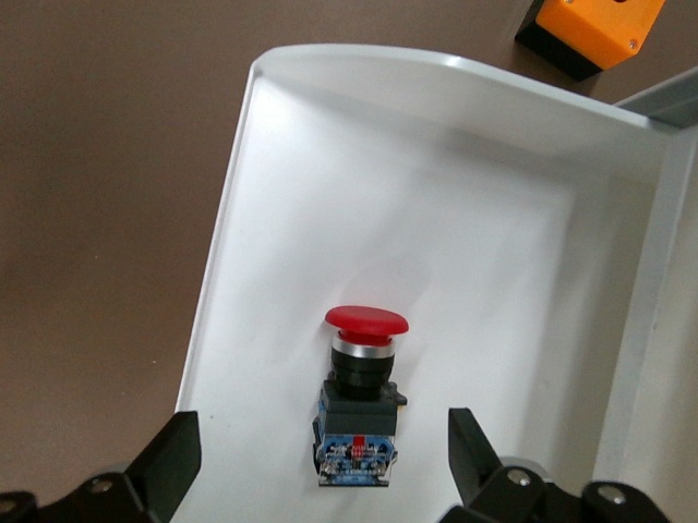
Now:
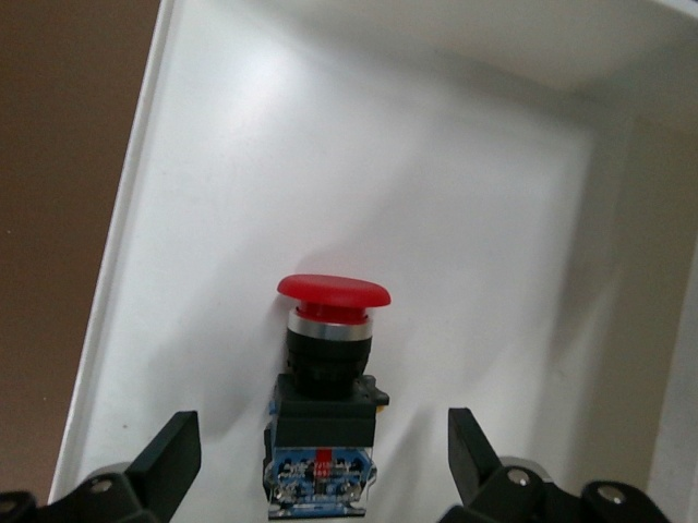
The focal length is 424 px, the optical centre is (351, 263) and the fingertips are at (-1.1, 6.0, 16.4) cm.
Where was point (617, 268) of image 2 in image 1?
[594, 295]
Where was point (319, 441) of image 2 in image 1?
[355, 430]
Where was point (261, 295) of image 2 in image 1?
[311, 320]
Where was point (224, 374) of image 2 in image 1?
[283, 379]
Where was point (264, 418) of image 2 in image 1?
[313, 413]
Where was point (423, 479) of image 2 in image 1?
[435, 460]
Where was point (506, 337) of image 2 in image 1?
[502, 352]
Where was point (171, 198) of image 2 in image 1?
[246, 249]
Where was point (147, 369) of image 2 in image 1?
[228, 376]
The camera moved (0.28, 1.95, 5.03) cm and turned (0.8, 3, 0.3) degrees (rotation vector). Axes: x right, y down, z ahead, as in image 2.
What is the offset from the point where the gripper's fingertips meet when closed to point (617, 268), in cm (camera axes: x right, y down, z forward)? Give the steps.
In image 1: (594, 295)
Lens distortion: small
With the camera's turn undone = (594, 295) rotated by (-0.8, -3, -0.3) degrees = (566, 299)
Parallax in x = 566 − 617 = -51 px
Pixels from centre = 566 − 351 = 215 px
Depth = (focal length × move right − pixels from centre × move ahead) / parallax = (424 × 0.28 − 215 × 5.03) / (-51) = (118.72 − 1081.45) / (-51) = -962.73 / (-51) = 18.9 cm
Right of the camera ≈ 12.1 cm
Down from the camera ≈ 0.2 cm
From the fingertips = (right, down, depth) − fingertips = (12.1, 0.2, 18.9) − (-1.1, 6.0, 16.4) = (13.2, -5.8, 2.5) cm
Between the fingers? no
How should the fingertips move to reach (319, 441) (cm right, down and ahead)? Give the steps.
In image 1: (355, 430)
Lens distortion: small
With the camera's turn undone = (355, 430) rotated by (-0.8, -3, -0.3) degrees = (334, 437)
Parallax in x = 334 − 319 = 15 px
Pixels from centre = 334 − 351 = -17 px
Depth = (focal length × move right − pixels from centre × move ahead) / parallax = (424 × 0.28 − (-17) × 5.03) / 15 = (118.72 − (-85.51)) / 15 = 204.23 / 15 = 13.6 cm
Right of the camera = (x − centre x) × depth / focal length = (319 − 351) × 13.6 / 424 = -1.0 cm
Down from the camera = (y − centre y) × depth / focal length = (441 − 263) × 13.6 / 424 = 5.7 cm
From the fingertips = (right, down, depth) − fingertips = (-1.0, 5.7, 13.6) − (-1.1, 6.0, 16.4) = (0.1, -0.3, -2.8) cm
Between the fingers? maybe
